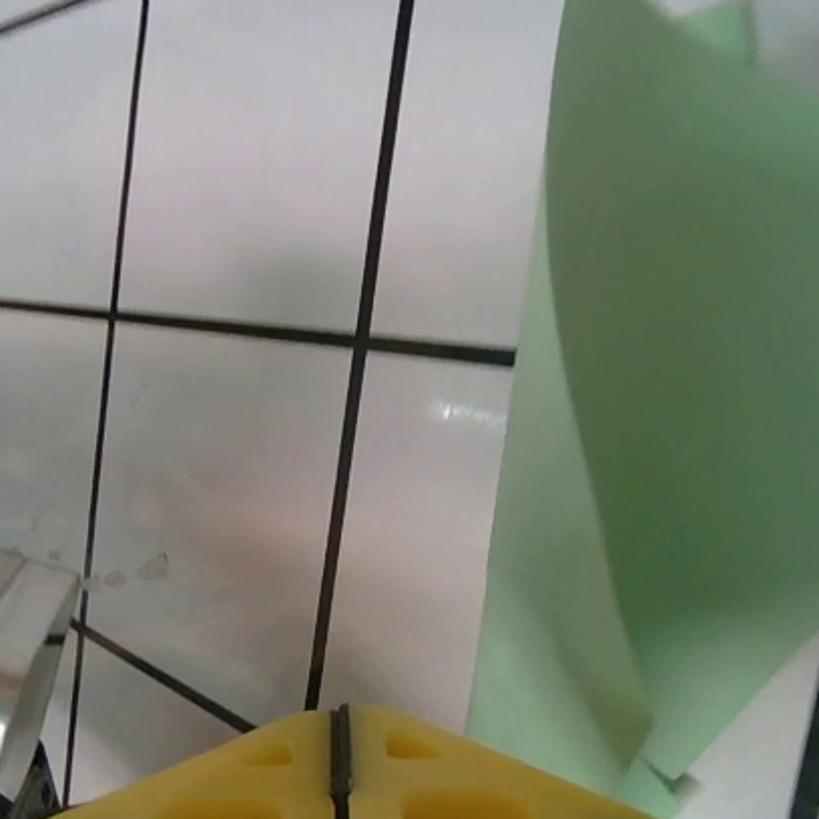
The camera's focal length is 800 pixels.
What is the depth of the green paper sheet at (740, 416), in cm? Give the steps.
Real span ≈ 10.8 cm
Edges: (695, 758), (785, 85)
Span in the image = sqrt((785 - 695)^2 + (758 - 85)^2) = 679 px
Depth = focal length * real span / span in the image = 800 * 10.8 / 679 = 12.7 cm
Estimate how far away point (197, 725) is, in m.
0.216
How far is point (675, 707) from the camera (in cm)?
13.2
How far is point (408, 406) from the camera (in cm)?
16.8
